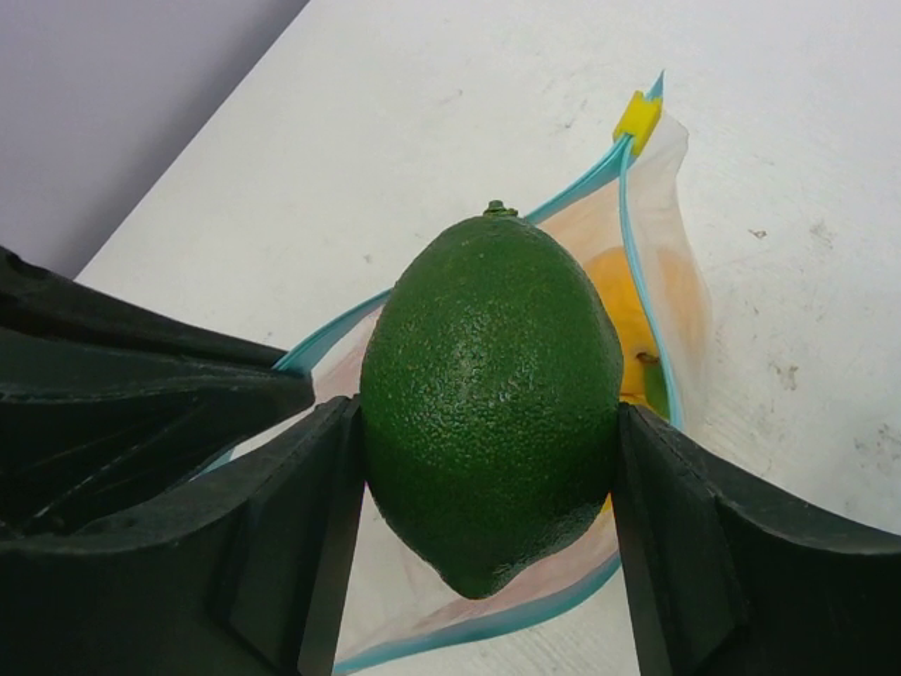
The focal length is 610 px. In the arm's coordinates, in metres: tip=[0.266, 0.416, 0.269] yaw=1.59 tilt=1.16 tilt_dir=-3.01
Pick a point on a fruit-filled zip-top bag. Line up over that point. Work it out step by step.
Fruit-filled zip-top bag: at (406, 592)
Where the gripper would land: (487, 412)
Gap right in the image ≈ -0.128 m
Gap up in the image ≈ -0.077 m
Image right, in the arm's axes = (cos(yaw), sin(yaw)) = (cos(1.59), sin(1.59)) = (-0.019, 1.000)
Image up, in the arm's axes = (-sin(yaw), cos(yaw)) = (-1.000, -0.019)
Move = gap right × image right + gap up × image up = -0.128 × (-0.019, 1.000) + (-0.077) × (-1.000, -0.019) = (0.079, -0.127) m
New position = tip + move = (0.266, 0.416) + (0.079, -0.127) = (0.345, 0.289) m
Distance to move = √(0.079² + (-0.127)²) = 0.150 m
Already lined up (within 0.02 m)? 0.150 ≥ 0.02, so no
